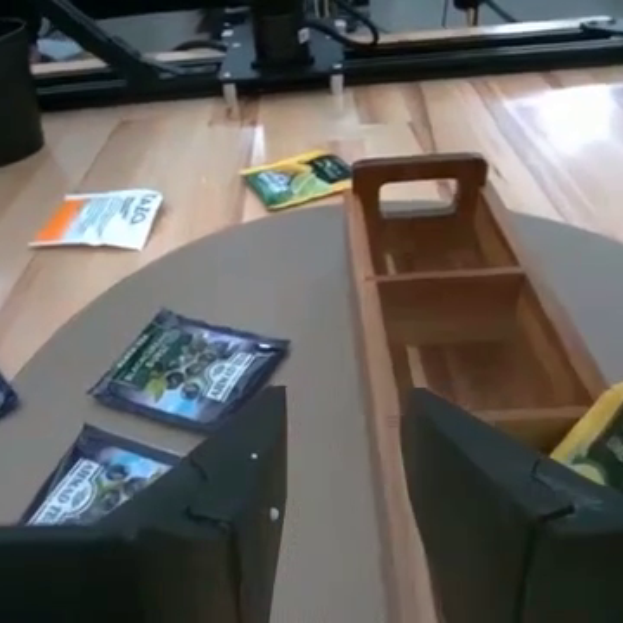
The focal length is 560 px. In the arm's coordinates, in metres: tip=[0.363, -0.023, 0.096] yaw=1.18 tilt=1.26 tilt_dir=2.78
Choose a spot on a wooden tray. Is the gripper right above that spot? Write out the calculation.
Wooden tray: pixel (468, 336)
Where the gripper would land: below the image
Offset right in the image ≈ 0.060 m
Offset up in the image ≈ 0.122 m
Image right, in the arm's axes = (cos(yaw), sin(yaw)) = (cos(1.18), sin(1.18)) = (0.381, 0.925)
Image up, in the arm's axes = (-sin(yaw), cos(yaw)) = (-0.925, 0.381)
Move = offset right × image right + offset up × image up = 0.060 × (0.381, 0.925) + 0.122 × (-0.925, 0.381) = (-0.090, 0.102) m
New position = tip + move = (0.363, -0.023) + (-0.090, 0.102) = (0.273, 0.079) m
Distance to move = √((-0.090)² + 0.102²) = 0.136 m
Lined up (within 0.02 m)? 0.136 ≥ 0.02, so no
